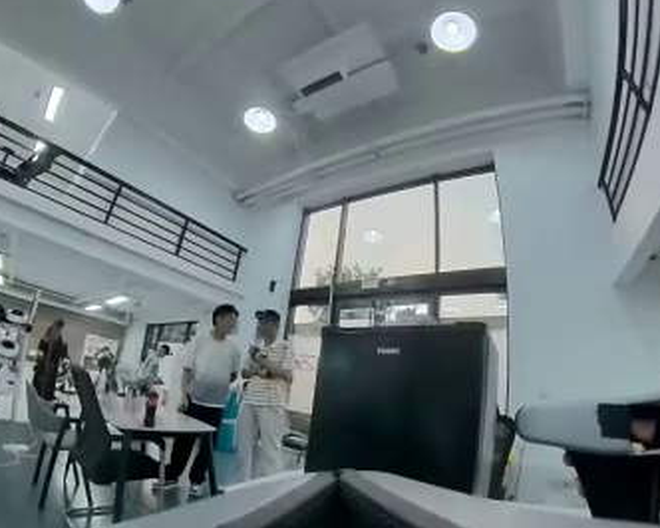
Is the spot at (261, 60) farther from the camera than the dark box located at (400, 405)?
Yes.

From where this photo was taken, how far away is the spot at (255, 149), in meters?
Around 5.744 meters.

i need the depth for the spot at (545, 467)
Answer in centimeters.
Around 215.3 centimeters.

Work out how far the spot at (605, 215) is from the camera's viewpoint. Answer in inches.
Around 110.2 inches.

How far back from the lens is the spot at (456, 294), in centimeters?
Around 374.2 centimeters.

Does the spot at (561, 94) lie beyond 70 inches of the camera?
Yes.

